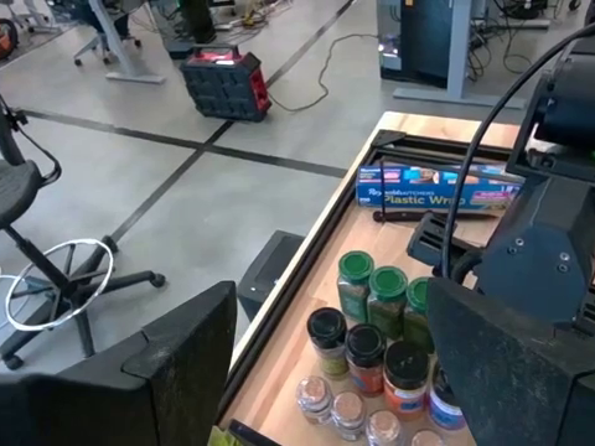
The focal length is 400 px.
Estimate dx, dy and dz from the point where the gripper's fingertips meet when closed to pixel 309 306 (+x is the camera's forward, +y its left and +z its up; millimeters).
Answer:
(534, -10, -114)

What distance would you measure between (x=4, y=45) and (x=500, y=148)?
542.6cm

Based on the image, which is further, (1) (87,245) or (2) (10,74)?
(2) (10,74)

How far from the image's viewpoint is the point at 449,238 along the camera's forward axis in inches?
13.44

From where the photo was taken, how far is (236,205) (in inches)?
82.07

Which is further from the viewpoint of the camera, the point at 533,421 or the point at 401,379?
the point at 401,379

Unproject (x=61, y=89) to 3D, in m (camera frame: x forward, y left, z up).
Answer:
(3.620, 2.165, 1.220)

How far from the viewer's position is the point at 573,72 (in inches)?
9.68

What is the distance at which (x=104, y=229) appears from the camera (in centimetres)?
212.3

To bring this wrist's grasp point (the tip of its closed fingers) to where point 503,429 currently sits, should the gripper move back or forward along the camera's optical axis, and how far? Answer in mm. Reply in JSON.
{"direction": "back", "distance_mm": 37}

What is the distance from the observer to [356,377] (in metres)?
0.45

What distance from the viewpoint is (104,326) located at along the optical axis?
66.08 inches

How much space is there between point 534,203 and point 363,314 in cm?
32.0

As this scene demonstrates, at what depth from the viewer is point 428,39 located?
2.35 m

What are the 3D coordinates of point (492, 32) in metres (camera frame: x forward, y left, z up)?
(2.784, -1.349, 1.316)

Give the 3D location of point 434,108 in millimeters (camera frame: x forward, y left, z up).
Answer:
(2380, -806, 676)

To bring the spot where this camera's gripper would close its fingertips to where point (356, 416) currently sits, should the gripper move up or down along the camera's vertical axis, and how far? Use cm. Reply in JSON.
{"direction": "down", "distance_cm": 18.3}

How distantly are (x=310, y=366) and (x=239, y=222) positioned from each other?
1461mm

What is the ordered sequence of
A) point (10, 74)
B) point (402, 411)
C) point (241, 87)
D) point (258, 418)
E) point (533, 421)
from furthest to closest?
point (10, 74) > point (241, 87) > point (258, 418) > point (402, 411) > point (533, 421)

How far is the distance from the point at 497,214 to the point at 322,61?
2.68 m

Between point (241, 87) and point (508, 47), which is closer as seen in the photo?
point (241, 87)

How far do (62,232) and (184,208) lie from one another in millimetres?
695

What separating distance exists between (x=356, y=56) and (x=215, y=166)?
4.838ft

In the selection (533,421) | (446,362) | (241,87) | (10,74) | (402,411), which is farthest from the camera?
(10,74)

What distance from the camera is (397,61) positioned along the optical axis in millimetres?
2592

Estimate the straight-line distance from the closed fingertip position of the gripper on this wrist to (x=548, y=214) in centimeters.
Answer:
18.1

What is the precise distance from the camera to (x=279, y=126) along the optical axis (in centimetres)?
254.6
